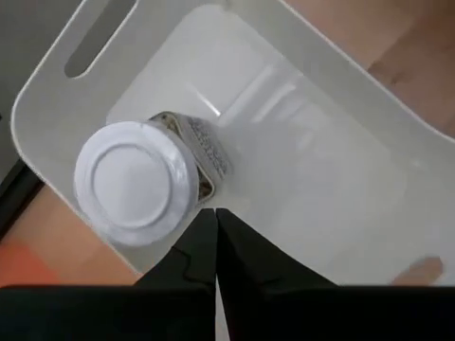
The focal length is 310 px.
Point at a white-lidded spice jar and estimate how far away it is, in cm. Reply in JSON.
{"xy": [154, 167], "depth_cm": 10.3}
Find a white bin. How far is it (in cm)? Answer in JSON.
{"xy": [354, 186], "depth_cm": 18.9}
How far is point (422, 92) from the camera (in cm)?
17.5
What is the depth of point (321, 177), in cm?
19.3
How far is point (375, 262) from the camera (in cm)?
19.2
